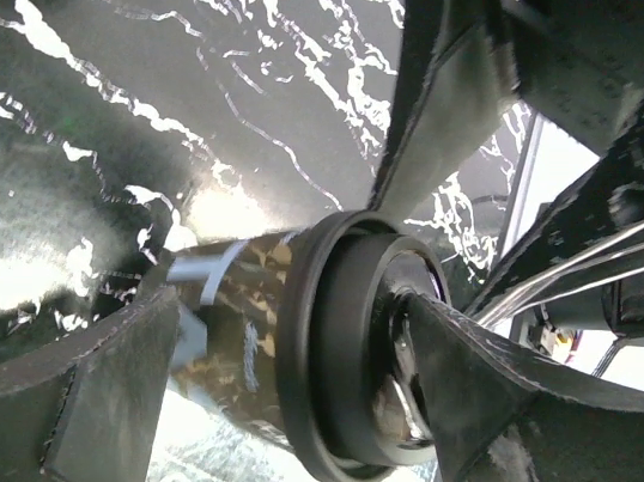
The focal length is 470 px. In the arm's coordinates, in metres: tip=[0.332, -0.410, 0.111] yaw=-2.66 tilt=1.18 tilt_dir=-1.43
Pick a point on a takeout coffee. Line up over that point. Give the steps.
Takeout coffee: at (241, 334)
Where the gripper would land: (296, 302)
Error right in the image ≈ -0.020 m
Error up in the image ≈ -0.010 m
Image right, in the arm's axes = (cos(yaw), sin(yaw)) = (cos(-2.66), sin(-2.66)) = (-0.886, -0.463)
Image up, in the arm's axes = (-sin(yaw), cos(yaw)) = (0.463, -0.886)
Move = error right * image right + error up * image up = -0.020 * (-0.886, -0.463) + (-0.010) * (0.463, -0.886) = (0.013, 0.018) m
Goal = tip + move = (0.332, -0.410) + (0.013, 0.018) = (0.345, -0.392) m
Length of the move = sqrt(0.013^2 + 0.018^2) = 0.022 m
Already lined up (within 0.02 m)? 0.022 >= 0.02, so no
